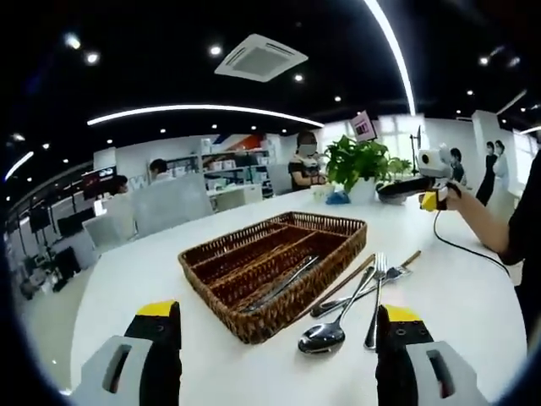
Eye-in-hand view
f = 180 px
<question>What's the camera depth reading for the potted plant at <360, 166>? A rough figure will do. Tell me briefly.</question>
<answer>Approximately 0.7 m.</answer>
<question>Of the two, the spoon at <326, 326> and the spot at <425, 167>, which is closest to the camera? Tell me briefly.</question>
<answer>Closer: the spoon at <326, 326></answer>
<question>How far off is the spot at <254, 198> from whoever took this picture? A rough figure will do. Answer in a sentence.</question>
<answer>It's roughly 3.1 m from the lens.</answer>
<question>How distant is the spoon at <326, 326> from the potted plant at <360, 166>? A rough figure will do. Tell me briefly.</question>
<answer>Close to 0.7 m.</answer>
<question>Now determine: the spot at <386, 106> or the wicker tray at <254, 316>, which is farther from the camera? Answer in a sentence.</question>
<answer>The spot at <386, 106> is deeper.</answer>
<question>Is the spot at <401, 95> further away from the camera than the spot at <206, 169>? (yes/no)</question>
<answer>no</answer>
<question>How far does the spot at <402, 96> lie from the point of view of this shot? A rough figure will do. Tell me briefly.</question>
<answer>About 2.6 m.</answer>
